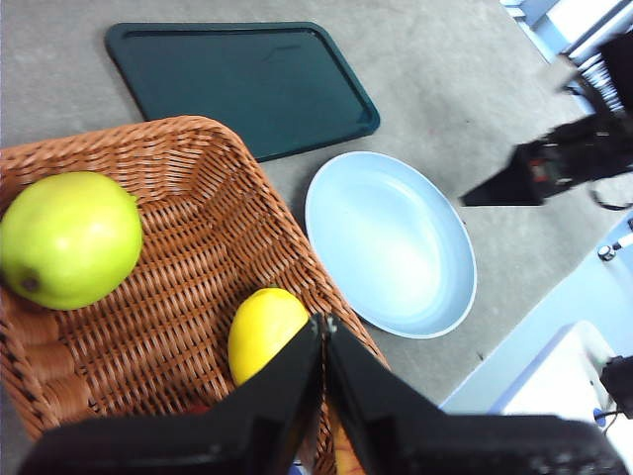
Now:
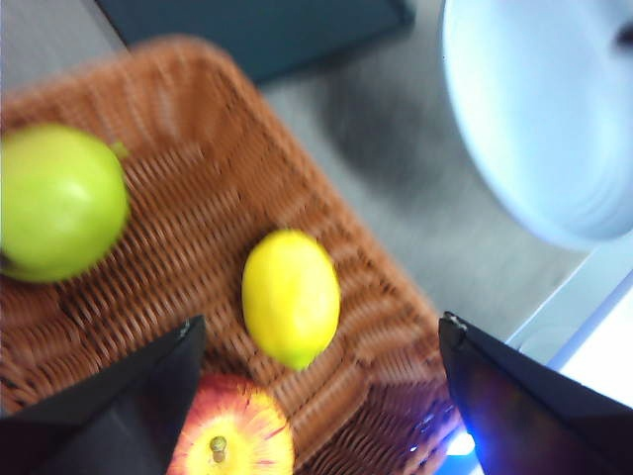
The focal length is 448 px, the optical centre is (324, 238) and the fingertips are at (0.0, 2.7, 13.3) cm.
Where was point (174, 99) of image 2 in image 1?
[183, 164]
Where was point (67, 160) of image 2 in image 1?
[100, 201]
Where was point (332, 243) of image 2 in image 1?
[311, 302]
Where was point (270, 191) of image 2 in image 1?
[259, 249]
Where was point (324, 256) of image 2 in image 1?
[304, 312]
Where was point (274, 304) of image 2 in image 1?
[263, 347]
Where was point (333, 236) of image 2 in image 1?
[312, 295]
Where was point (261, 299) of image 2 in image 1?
[251, 342]
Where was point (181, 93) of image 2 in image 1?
[191, 160]
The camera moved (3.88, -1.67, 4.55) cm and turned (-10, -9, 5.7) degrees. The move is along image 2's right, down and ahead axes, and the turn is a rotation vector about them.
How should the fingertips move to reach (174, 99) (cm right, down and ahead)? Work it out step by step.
In image 1: (183, 164)
Lens distortion: small
Corrected for the turn = (183, 164) rotated by (10, 9, -5.7) degrees = (243, 96)
Disparity in x = 243 - 174 = 69 px
Pixels from centre = 243 - 324 = -81 px
Depth = (focal length * move right - pixels from centre * move ahead) / disparity = (448 * 3.88 - (-81) * 4.55) / 69 = (1738.24 - (-368.55)) / 69 = 2106.79 / 69 = 30.5 cm
Right of the camera ≈ -10.1 cm
Down from the camera ≈ -9.4 cm
Offset = (right, down, depth) - fingertips = (-10.1, -9.4, 30.5) - (0.0, 2.7, 13.3) = (-10.1, -12.1, 17.2) cm
Between the fingers? no
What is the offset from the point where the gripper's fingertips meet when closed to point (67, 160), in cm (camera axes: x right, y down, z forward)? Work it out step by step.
In image 1: (100, 201)
Lens distortion: small
Corrected for the turn = (100, 201) rotated by (10, 9, -5.7) degrees = (172, 144)
Disparity in x = 172 - 67 = 105 px
Pixels from centre = 172 - 324 = -152 px
Depth = (focal length * move right - pixels from centre * move ahead) / disparity = (448 * 3.88 - (-152) * 4.55) / 105 = (1738.24 - (-691.6)) / 105 = 2429.84 / 105 = 23.1 cm
Right of the camera ≈ -13.1 cm
Down from the camera ≈ -4.0 cm
Offset = (right, down, depth) - fingertips = (-13.1, -4.0, 23.1) - (0.0, 2.7, 13.3) = (-13.1, -6.7, 9.8) cm
Between the fingers? no
